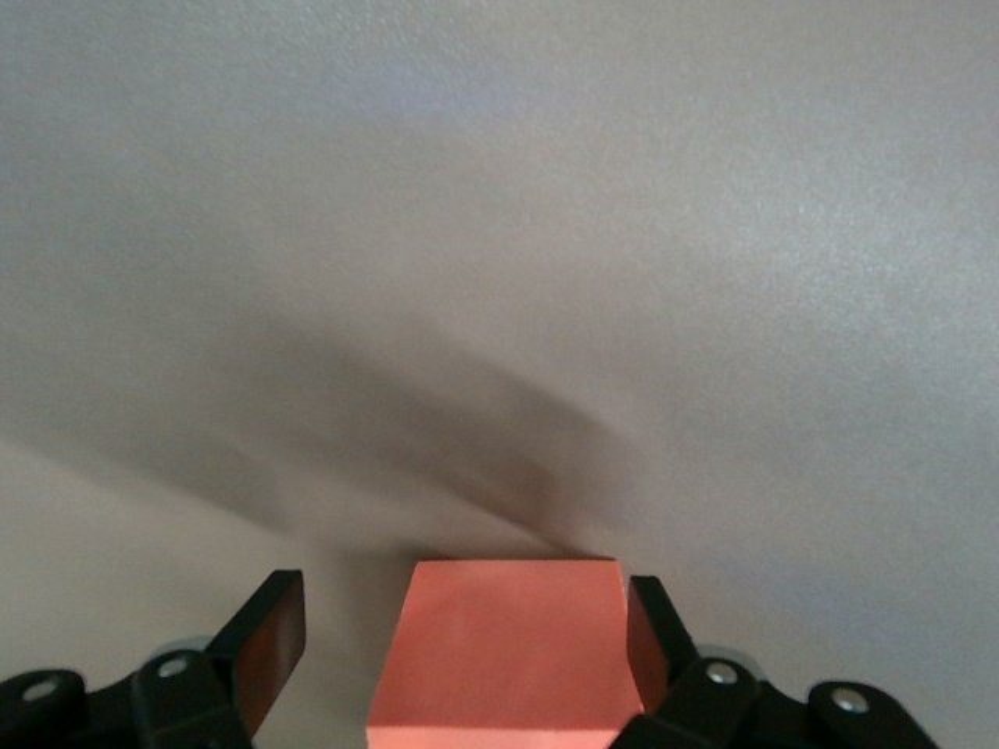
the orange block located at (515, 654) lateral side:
right
